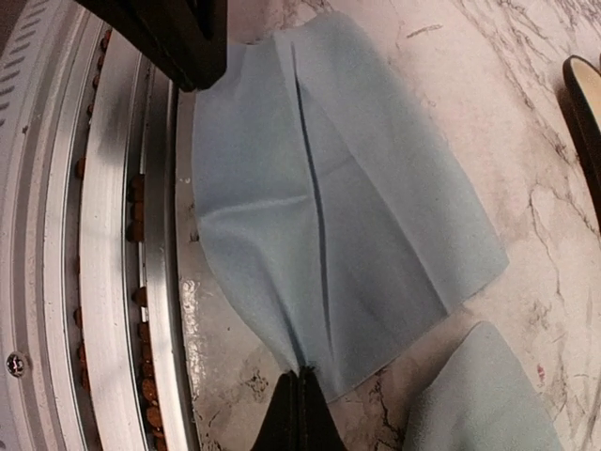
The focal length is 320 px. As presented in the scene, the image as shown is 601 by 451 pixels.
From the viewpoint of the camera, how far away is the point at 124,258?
0.364 feet

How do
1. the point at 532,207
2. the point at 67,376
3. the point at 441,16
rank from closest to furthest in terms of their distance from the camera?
the point at 67,376 < the point at 532,207 < the point at 441,16

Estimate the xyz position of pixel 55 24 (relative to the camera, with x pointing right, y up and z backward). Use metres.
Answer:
(-0.142, 0.119, -0.132)

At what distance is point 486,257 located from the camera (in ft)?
0.37

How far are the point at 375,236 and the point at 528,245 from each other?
7.5 cm

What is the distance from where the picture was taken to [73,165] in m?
0.12

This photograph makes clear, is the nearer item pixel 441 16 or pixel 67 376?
pixel 67 376

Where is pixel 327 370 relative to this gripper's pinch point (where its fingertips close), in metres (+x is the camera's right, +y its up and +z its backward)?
(0.010, 0.002, -0.007)

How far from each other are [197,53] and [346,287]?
0.09 m

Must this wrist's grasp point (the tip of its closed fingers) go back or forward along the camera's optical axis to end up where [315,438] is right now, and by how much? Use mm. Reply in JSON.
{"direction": "back", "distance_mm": 33}

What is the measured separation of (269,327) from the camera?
0.10m

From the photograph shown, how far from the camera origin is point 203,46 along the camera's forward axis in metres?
0.08

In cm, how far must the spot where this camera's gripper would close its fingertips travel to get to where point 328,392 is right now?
1.4

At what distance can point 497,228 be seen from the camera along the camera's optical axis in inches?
4.63

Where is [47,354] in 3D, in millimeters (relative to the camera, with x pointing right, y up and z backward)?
(-100, -53, -98)

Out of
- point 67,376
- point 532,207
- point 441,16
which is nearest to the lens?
point 67,376

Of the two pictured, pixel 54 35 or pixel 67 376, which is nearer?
pixel 67 376

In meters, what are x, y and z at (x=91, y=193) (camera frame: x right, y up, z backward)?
(-0.082, 0.012, -0.114)

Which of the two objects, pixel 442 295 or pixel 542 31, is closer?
pixel 442 295

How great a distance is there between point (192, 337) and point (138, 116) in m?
0.09

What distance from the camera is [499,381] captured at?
0.339 ft

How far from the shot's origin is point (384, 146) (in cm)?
11.9

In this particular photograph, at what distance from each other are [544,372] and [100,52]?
10.55 inches

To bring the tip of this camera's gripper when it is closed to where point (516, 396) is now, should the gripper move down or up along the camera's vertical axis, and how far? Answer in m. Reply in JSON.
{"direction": "down", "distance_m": 0.022}

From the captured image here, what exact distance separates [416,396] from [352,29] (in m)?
0.16

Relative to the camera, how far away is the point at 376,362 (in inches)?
4.07
